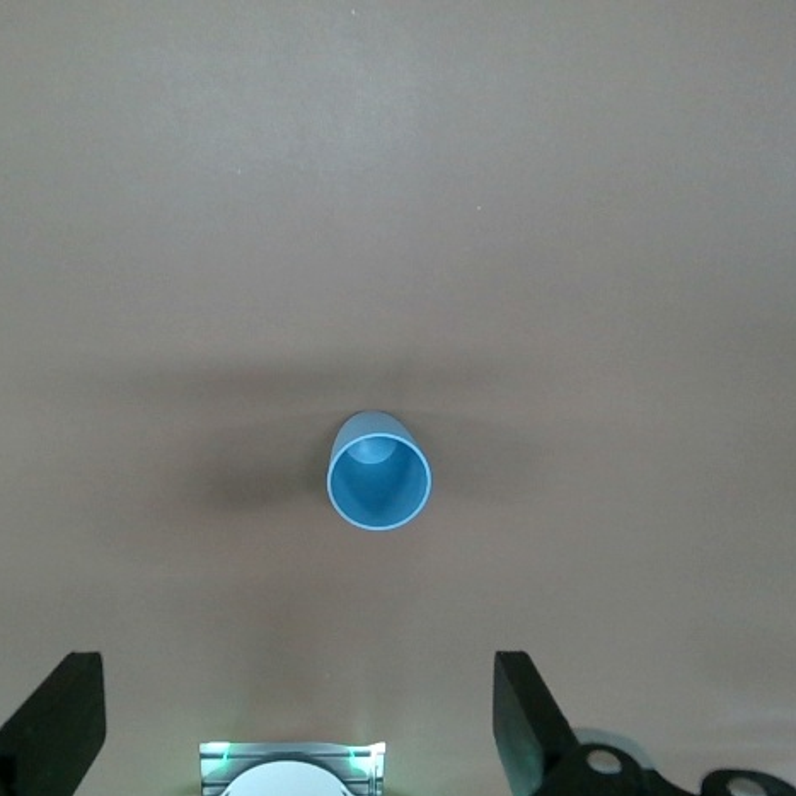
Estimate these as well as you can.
<question>How far must you still advance to be level with the blue cup?</question>
<answer>Roughly 416 millimeters</answer>
<question>Camera view: the blue cup left or right of the gripper?</question>
<answer>Right</answer>
